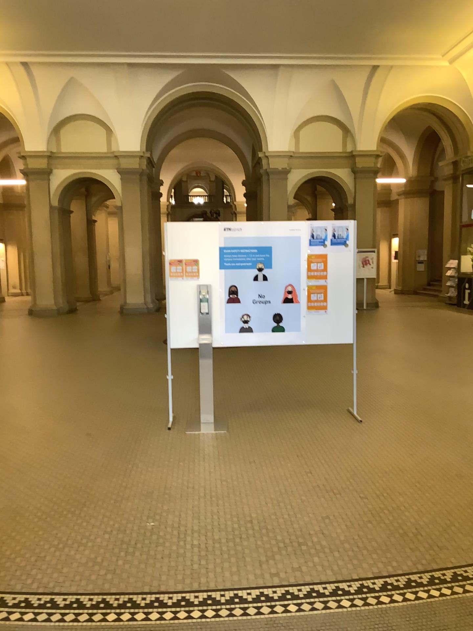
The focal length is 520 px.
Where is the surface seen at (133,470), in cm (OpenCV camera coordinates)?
(-76, 120, 386)

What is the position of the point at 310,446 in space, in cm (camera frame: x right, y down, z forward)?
(62, 113, 429)

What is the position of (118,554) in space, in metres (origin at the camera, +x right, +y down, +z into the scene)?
(-0.62, 1.31, 2.78)

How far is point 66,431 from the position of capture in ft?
15.2

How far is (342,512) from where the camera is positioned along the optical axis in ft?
10.5

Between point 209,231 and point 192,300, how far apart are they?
67 centimetres

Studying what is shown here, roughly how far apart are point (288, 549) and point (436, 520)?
0.95 metres

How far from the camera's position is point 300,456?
162 inches

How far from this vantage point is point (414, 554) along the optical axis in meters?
2.74

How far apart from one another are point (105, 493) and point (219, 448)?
108 centimetres

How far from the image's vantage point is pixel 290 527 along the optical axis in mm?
3029

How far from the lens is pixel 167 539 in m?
2.91

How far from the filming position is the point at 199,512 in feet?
10.6

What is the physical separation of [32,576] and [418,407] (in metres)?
3.67

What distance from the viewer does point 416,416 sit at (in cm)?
478

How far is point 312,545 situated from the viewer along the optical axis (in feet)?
9.34
